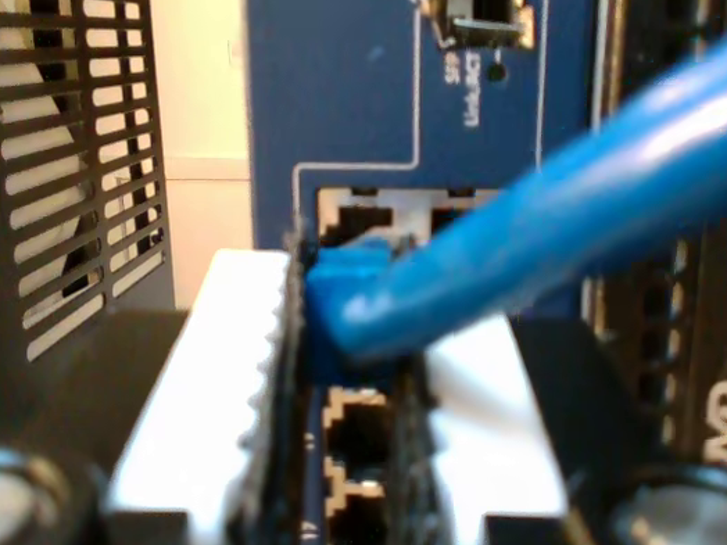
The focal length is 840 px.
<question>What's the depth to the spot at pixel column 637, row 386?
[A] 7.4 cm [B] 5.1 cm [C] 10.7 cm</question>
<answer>C</answer>
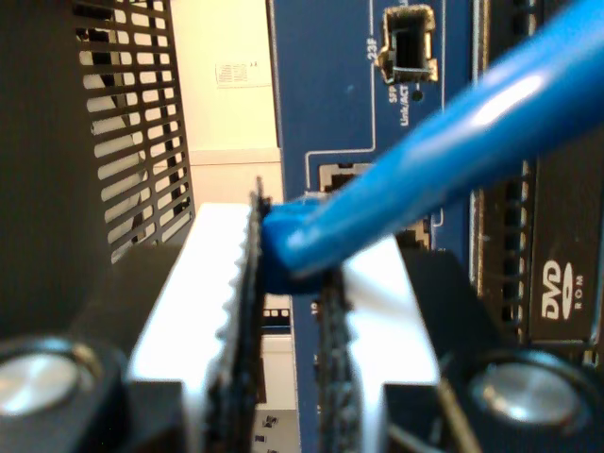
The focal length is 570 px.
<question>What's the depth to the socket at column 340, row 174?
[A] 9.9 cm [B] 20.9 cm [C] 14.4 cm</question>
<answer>C</answer>
